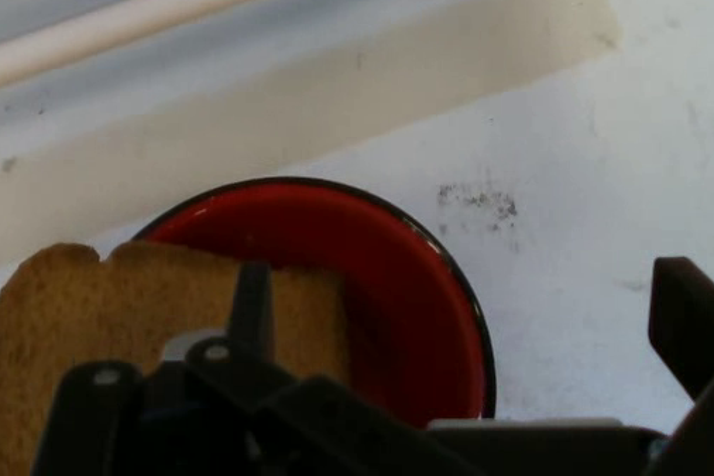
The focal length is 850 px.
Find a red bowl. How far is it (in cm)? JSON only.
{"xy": [418, 334], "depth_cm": 31.5}
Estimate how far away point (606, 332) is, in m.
0.335
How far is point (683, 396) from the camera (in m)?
0.318
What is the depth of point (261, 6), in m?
0.465
